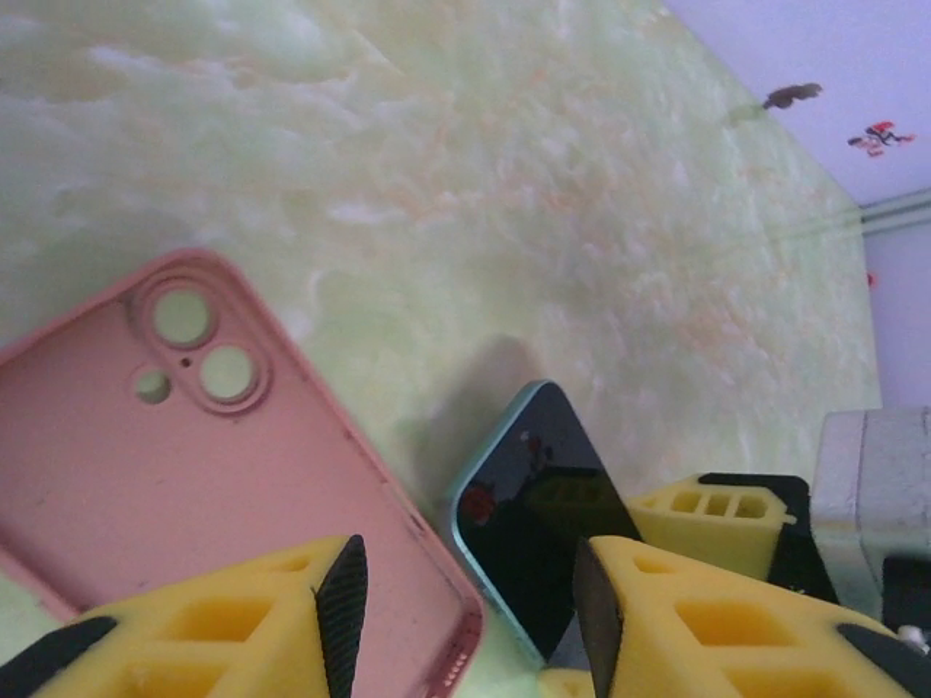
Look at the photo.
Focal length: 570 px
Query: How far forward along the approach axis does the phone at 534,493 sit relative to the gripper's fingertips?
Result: 0.076 m along the approach axis.
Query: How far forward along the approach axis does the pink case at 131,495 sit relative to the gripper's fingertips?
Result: 0.028 m along the approach axis.
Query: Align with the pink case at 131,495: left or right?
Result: Confirmed: left.
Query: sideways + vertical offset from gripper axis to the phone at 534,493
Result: Move the gripper 0.021 m right and 0.064 m down.
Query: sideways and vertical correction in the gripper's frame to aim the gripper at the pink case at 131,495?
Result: Shift 0.079 m left and 0.021 m down.
